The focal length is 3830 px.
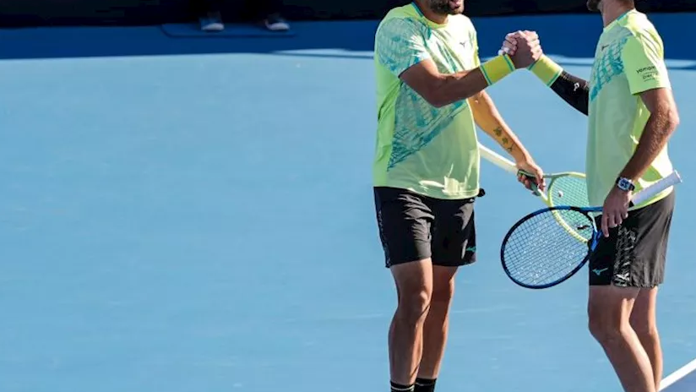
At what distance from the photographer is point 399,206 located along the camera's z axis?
14.3 m

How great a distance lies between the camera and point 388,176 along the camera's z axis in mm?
14443

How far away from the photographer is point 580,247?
48.7ft

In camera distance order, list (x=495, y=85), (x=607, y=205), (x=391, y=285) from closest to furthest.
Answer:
(x=607, y=205) < (x=391, y=285) < (x=495, y=85)

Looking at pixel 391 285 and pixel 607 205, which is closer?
pixel 607 205

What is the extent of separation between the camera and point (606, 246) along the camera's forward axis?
13.6m

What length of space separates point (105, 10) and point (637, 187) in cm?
2166

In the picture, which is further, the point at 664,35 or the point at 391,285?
the point at 664,35

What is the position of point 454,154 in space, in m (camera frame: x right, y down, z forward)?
(0.40, -0.16, 14.47)

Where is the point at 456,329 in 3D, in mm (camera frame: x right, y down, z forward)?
(507, 622, 17919)

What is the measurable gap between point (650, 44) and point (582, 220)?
1.65m

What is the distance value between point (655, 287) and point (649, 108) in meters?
0.87

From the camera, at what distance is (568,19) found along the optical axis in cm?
3589

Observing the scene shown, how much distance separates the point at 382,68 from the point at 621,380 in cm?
161

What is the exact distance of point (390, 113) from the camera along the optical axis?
14.5m

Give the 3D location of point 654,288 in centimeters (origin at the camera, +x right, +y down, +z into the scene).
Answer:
(110, 33, 1376)

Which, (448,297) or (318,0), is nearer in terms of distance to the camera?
(448,297)

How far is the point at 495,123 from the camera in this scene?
15006 millimetres

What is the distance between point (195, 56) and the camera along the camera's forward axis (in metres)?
31.8

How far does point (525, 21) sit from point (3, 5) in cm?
497

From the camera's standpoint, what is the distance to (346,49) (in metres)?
32.8

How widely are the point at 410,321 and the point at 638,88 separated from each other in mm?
1466

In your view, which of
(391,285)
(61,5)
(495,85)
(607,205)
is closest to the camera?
(607,205)
